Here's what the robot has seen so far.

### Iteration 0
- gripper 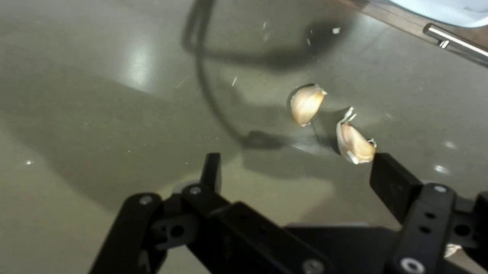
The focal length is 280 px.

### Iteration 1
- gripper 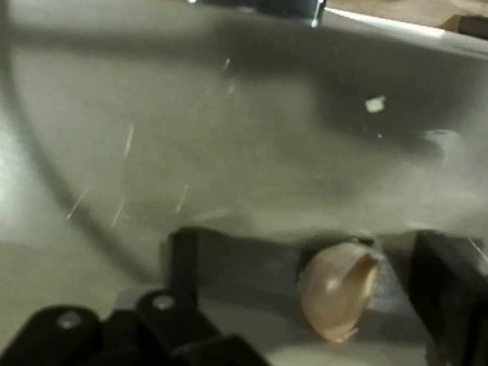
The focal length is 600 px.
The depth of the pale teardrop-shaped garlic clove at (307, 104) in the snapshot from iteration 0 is 7.6 inches.
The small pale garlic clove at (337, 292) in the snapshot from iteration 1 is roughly 0.8 inches across.
